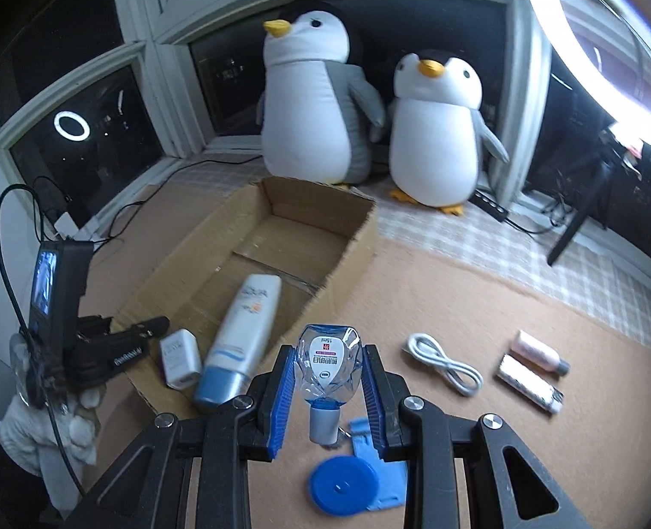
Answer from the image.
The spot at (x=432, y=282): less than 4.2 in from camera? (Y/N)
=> N
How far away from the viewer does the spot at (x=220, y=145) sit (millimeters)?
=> 585 mm.
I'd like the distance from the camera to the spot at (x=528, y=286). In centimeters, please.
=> 23.5 cm or so.
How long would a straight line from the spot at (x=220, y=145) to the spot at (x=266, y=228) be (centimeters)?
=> Approximately 40.7 cm.
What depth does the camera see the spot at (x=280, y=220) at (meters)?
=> The depth is 0.343 m.
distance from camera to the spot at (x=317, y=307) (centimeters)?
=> It's roughly 19.1 cm from the lens.
